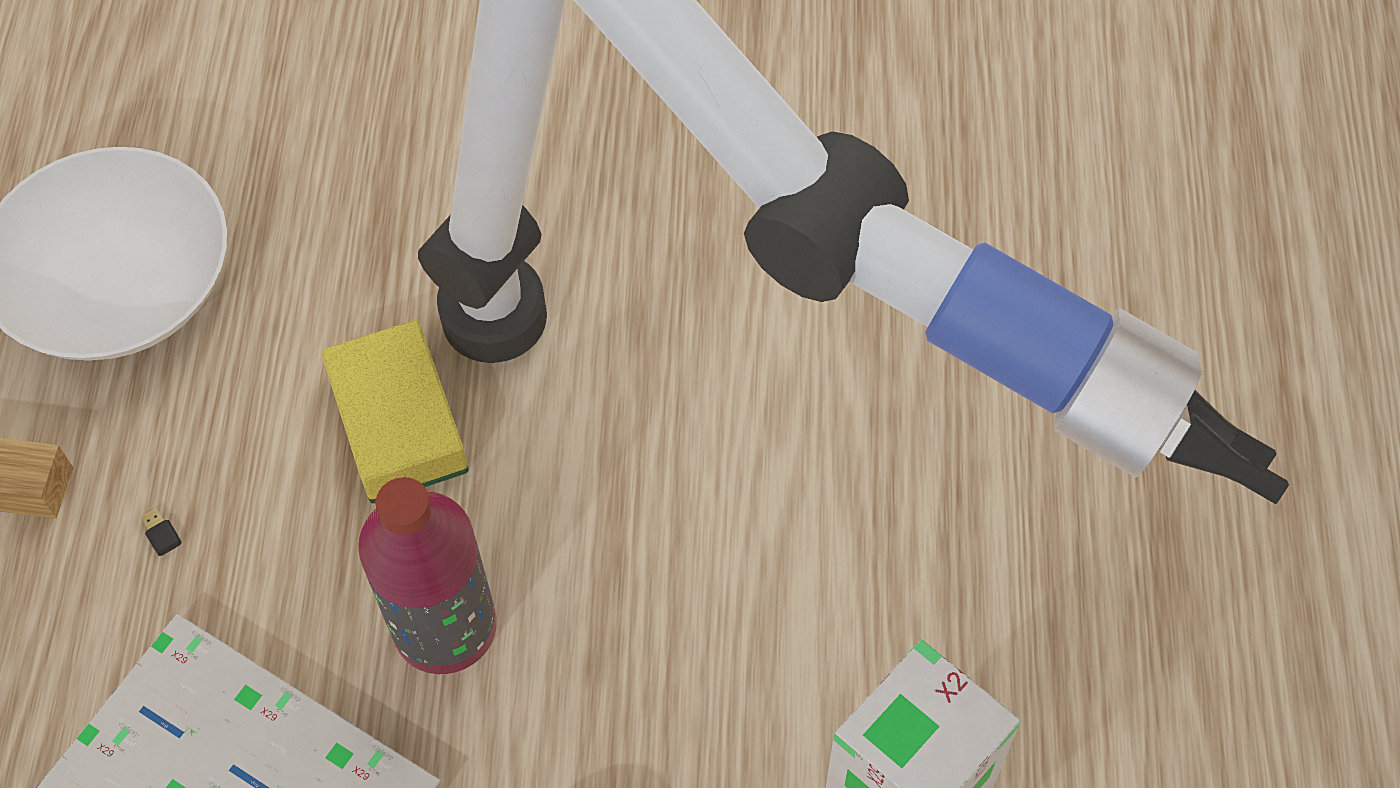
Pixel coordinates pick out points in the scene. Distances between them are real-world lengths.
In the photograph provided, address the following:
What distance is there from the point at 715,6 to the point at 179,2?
42.0cm

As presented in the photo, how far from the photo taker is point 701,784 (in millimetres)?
1194

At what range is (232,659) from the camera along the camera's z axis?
121.4 cm

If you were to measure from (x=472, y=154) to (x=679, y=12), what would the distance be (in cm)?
25.4

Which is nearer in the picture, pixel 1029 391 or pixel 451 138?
pixel 1029 391

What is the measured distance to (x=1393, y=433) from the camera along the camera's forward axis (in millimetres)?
1306

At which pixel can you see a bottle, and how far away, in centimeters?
(428,577), 111.1 centimeters

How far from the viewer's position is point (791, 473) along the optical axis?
4.254 feet

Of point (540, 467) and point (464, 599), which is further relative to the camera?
point (540, 467)

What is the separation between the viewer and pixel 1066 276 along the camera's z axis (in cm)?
136.9

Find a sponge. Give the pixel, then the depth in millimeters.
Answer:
[394, 408], 1281 millimeters

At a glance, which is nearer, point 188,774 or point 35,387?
point 188,774

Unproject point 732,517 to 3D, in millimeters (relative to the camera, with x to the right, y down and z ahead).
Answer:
(22, 83, 1281)

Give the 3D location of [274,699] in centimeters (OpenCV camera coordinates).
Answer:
(-26.7, 19.2, 120.1)

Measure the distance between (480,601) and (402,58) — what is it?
0.49 metres

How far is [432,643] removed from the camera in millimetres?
1183

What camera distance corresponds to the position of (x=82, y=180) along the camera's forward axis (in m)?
1.38

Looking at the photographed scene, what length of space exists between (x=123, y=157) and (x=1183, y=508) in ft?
2.57

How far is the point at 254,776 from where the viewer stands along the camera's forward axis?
1.18 m
